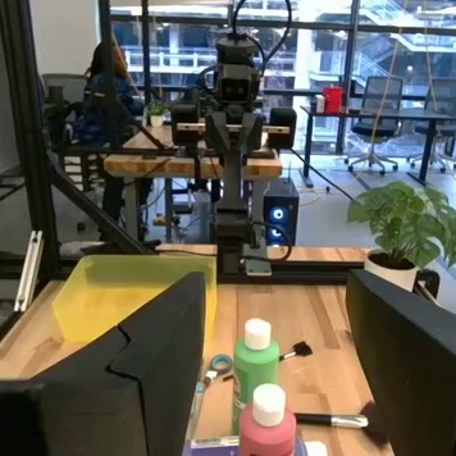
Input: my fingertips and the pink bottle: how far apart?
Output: around 274 mm
